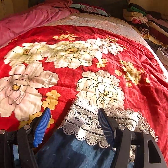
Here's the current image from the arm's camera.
Estimate the distance from the camera to the red bedspread @ [148, 93]. Report lengths in centimetres. Leave out the unit.
19
The point at [50, 53] closer than 43 centimetres to the lens? Write 1 for yes and 0 for no.
1
quick q: the point at [55, 157] farther from cam than the point at [140, 124]? Write 1 for yes and 0 for no.
0
Between the point at [122, 117] and the point at [87, 53], how much farther out is the latter in centimetres? Leave out the unit.
13
Out of the point at [35, 13] and the point at [9, 100], which is closer in?
point at [9, 100]
